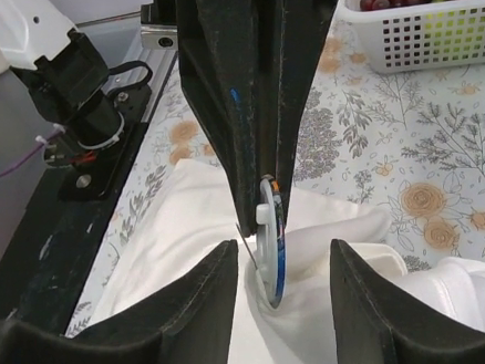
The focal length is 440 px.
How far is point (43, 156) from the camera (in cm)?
58.3
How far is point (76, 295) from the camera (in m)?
0.436
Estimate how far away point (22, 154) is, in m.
0.603
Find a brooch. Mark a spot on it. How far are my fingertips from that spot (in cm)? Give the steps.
Where the fingertips would meet: pixel (283, 250), depth ≈ 14.9 cm
Brooch: pixel (275, 245), depth ≈ 12.8 cm
Ahead = object depth - fingertip depth = 12.8 - 14.9 = -2.1 cm
Right of the fingertips ≈ -0.2 cm
Down from the fingertips ≈ -0.4 cm
Total distance = sqrt(ahead^2 + right^2 + down^2) = sqrt((-2.1)^2 + (-0.2)^2 + (-0.4)^2) = 2.1 cm
